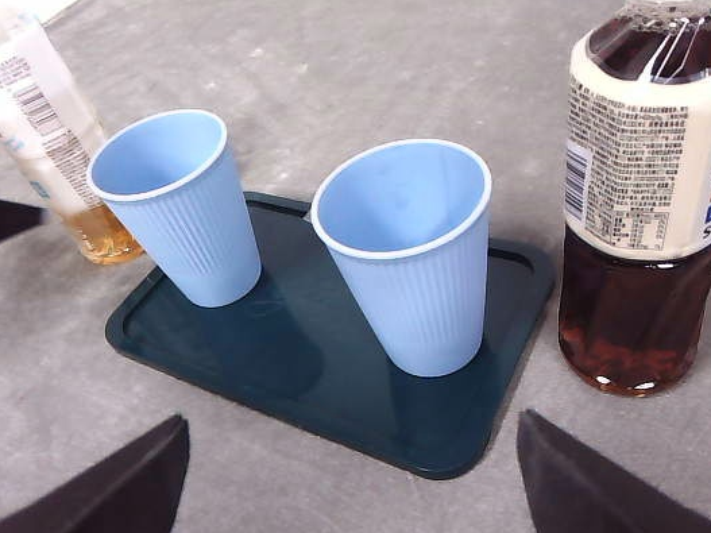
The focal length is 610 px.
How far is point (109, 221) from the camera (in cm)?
43.7
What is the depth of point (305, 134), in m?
0.53
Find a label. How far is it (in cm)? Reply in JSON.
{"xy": [19, 85], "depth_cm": 35.3}
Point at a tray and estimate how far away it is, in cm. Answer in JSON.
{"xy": [294, 352], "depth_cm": 36.2}
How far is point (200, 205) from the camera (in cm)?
33.6
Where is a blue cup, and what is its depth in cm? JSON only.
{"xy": [211, 238], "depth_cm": 35.6}
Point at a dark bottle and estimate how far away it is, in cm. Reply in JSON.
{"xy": [667, 89], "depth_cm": 18.6}
